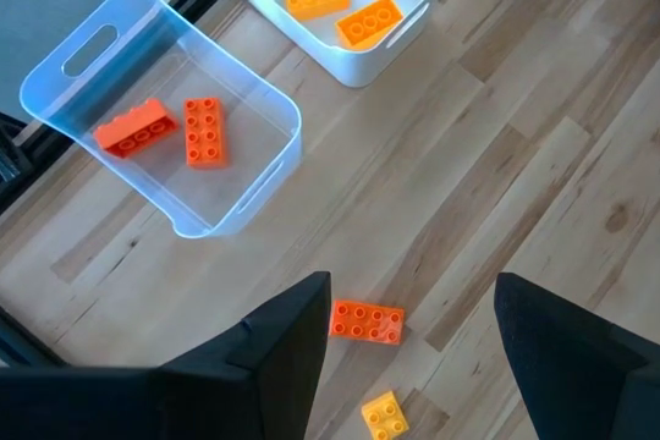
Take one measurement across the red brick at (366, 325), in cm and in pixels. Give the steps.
Real size ~ 3.3 cm
Edge pixels: (364, 340), (369, 303)
Size in pixels = sqrt((369 - 364)**2 + (340 - 303)**2) = 37 px
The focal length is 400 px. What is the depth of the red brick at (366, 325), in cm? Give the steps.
Depth = focal length * real size / size in pixels = 400 * 3.3 / 37 = 35.7 cm
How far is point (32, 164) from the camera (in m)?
0.356
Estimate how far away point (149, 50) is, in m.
0.383
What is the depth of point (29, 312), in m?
0.355
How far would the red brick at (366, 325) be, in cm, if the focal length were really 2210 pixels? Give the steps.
Depth = focal length * real size / size in pixels = 2210 * 3.3 / 37 = 197.1 cm
